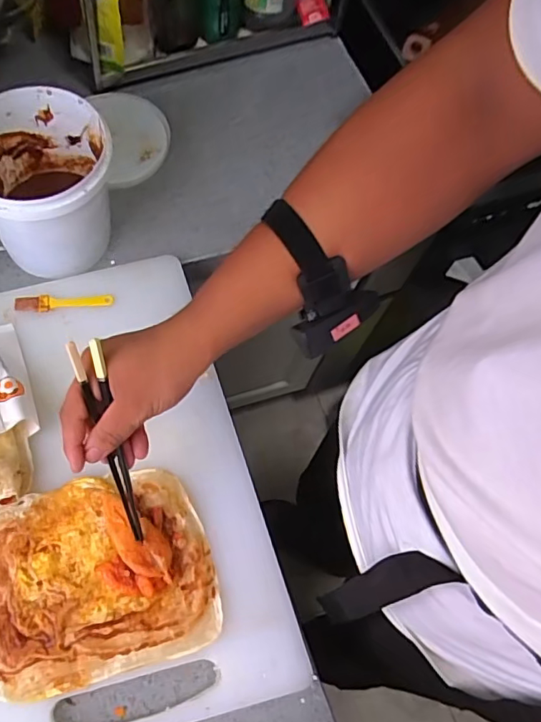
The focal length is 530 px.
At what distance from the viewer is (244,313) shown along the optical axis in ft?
1.392

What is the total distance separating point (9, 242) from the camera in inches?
24.57

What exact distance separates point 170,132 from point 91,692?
0.748 metres

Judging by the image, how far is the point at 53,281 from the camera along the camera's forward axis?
655 mm

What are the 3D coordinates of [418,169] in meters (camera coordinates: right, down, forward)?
(0.088, -0.117, 0.400)

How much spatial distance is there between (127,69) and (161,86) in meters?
0.056

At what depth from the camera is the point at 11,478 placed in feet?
1.676

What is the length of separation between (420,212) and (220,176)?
439mm

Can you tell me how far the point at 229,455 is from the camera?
58.3 centimetres

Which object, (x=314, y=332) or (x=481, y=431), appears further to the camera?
(x=314, y=332)

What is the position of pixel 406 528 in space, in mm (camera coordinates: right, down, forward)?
(94, 129, 398)

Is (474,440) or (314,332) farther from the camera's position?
(314,332)

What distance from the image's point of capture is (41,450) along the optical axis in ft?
1.816

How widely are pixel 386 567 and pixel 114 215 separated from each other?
56.1 centimetres

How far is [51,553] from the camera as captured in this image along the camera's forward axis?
50.0 centimetres

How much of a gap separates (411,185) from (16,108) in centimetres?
48.9

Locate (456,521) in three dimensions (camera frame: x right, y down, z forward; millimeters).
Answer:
(107, 102, 336)

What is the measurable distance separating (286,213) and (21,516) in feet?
1.309

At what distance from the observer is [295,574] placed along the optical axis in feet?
4.264

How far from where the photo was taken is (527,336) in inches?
12.23
